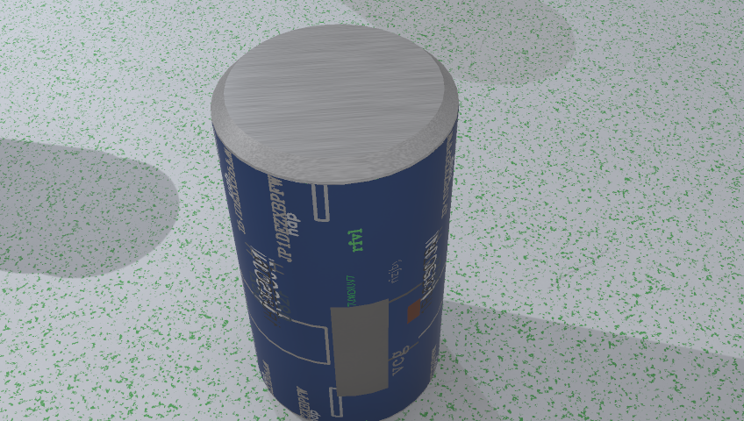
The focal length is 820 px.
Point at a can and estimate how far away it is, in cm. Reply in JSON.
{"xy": [340, 213], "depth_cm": 20.4}
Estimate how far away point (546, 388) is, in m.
0.293
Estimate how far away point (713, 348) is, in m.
0.304
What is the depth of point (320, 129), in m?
0.204
